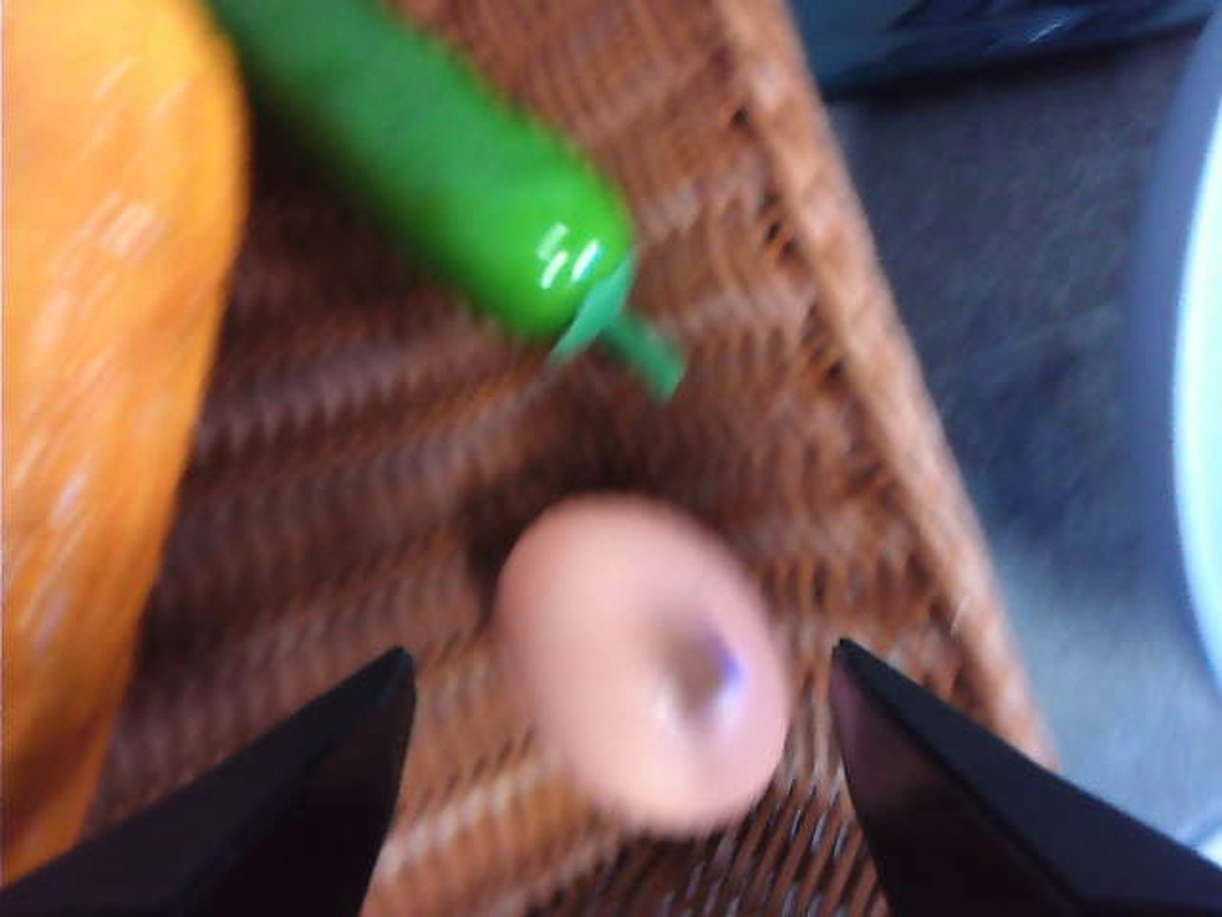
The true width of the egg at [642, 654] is 0.044 m.
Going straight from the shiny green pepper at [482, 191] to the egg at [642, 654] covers 0.078 m.
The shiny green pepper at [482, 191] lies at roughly 0.139 m from the camera.
